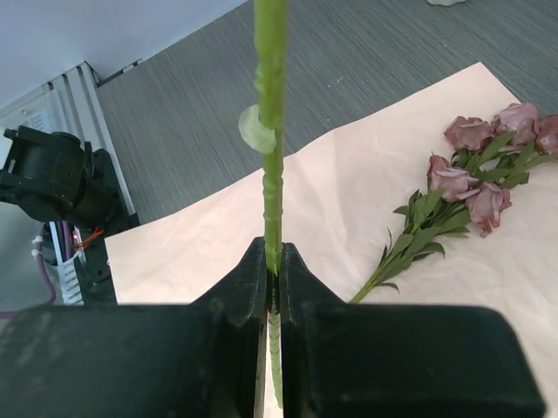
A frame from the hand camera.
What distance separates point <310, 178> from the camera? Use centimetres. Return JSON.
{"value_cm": 41.8}
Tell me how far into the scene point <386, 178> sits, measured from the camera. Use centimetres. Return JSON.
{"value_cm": 39.6}
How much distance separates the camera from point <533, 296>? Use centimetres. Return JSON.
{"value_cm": 32.1}
